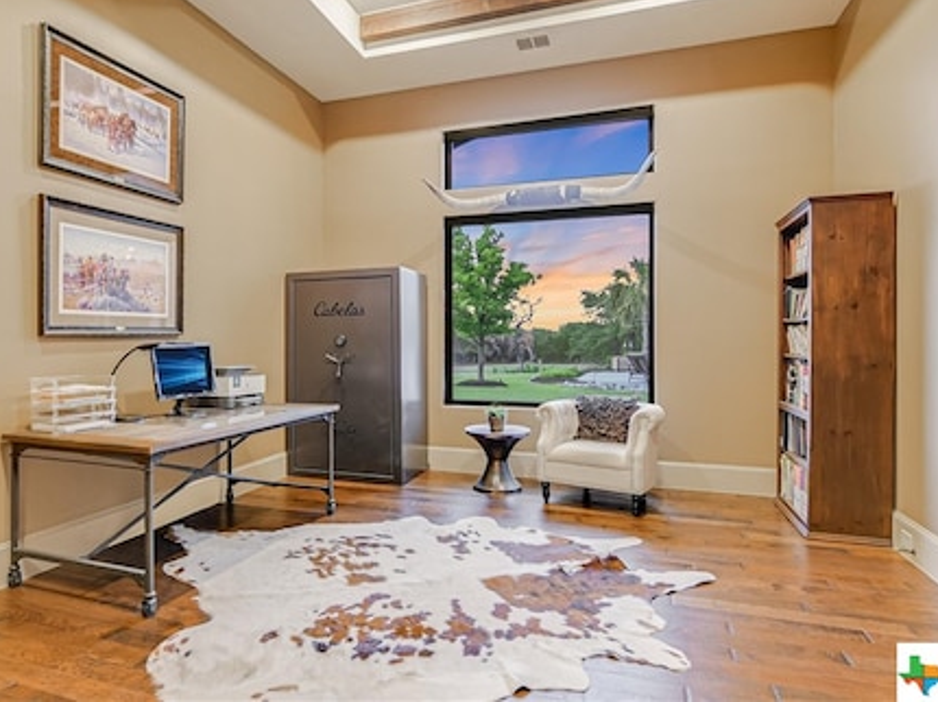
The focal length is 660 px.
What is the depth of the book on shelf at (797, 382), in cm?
421.5
